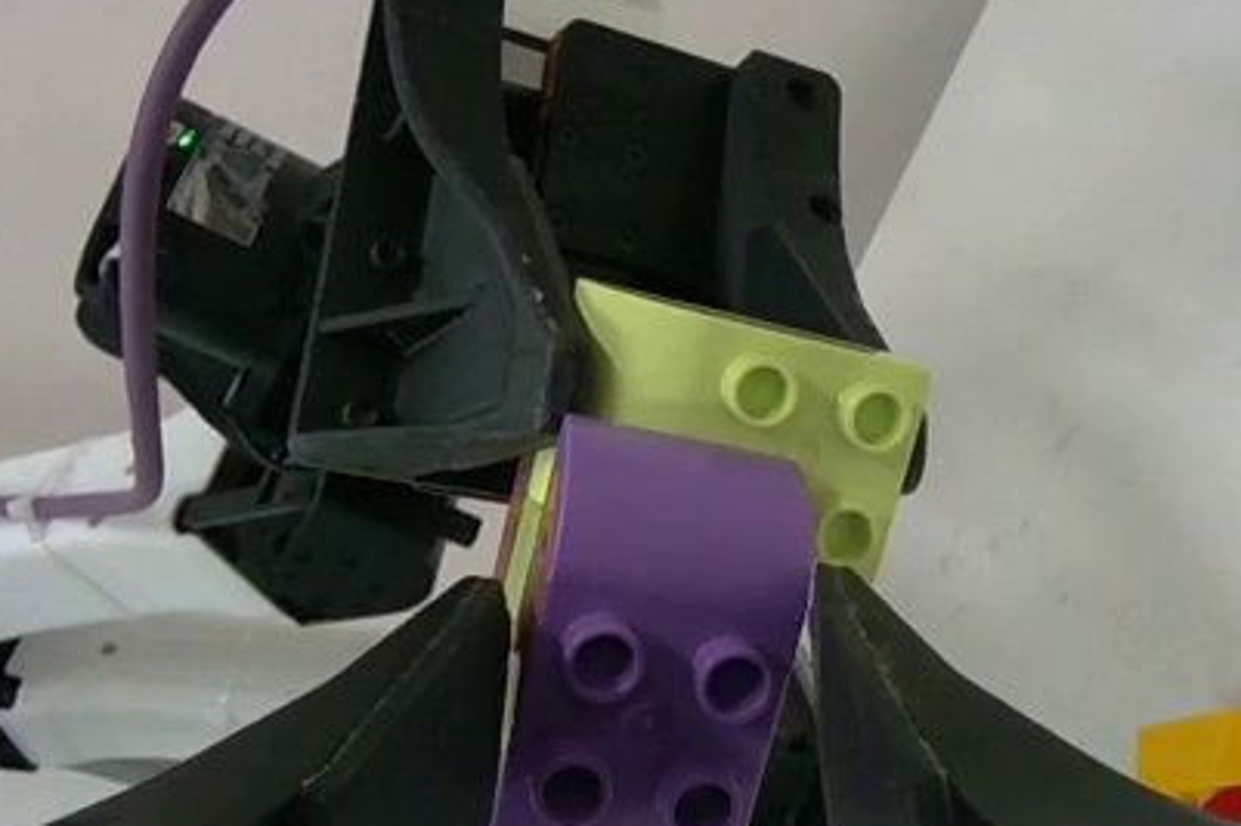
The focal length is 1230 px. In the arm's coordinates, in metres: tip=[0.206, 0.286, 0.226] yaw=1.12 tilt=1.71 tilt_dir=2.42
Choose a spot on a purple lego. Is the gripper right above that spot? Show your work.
Purple lego: at (673, 573)
Where the gripper would land: right of the picture
Gap right in the picture ≈ 0.007 m (as if seen from straight overhead; perspective puts the point's pixel left of the landing spot)
Gap up in the picture ≈ -0.005 m
Picture right, in the arm's axes = (cos(yaw), sin(yaw)) = (cos(1.12), sin(1.12)) = (0.436, 0.900)
Picture up, in the arm's axes = (-sin(yaw), cos(yaw)) = (-0.900, 0.436)
Move = gap right × picture right + gap up × picture up = 0.007 × (0.436, 0.900) + (-0.005) × (-0.900, 0.436) = (0.008, 0.004) m
Target = tip + move = (0.206, 0.286) + (0.008, 0.004) = (0.214, 0.290) m
Distance to move = √(0.008² + 0.004²) = 0.009 m
Lined up (within 0.02 m)? 0.009 < 0.02, so yes
